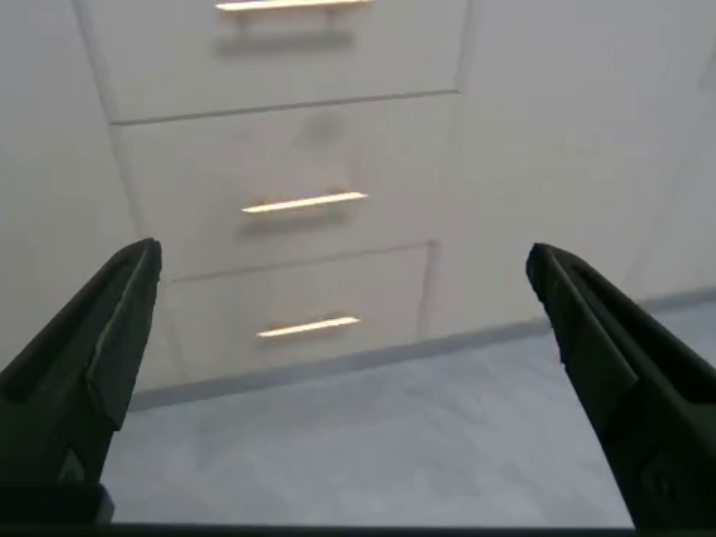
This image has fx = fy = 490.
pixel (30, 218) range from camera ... 21.0 inches
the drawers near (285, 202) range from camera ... 24.6 inches
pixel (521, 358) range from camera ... 39.3 inches
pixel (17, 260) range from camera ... 22.0 inches
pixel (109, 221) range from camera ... 22.3 inches
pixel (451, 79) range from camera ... 23.6 inches
